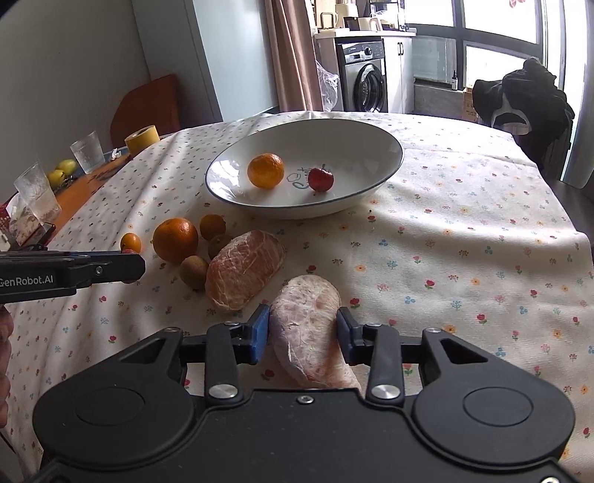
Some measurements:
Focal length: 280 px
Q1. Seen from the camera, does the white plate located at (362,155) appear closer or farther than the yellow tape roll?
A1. closer

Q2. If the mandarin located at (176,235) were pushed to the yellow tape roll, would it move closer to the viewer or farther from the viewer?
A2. farther

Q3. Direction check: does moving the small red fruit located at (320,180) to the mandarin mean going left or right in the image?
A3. left

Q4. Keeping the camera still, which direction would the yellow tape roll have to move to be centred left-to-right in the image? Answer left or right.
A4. right

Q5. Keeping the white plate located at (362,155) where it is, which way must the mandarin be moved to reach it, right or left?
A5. right

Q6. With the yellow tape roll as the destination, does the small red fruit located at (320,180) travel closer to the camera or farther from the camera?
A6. farther

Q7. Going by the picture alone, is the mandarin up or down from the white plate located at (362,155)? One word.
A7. down

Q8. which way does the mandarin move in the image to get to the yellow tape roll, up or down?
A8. up

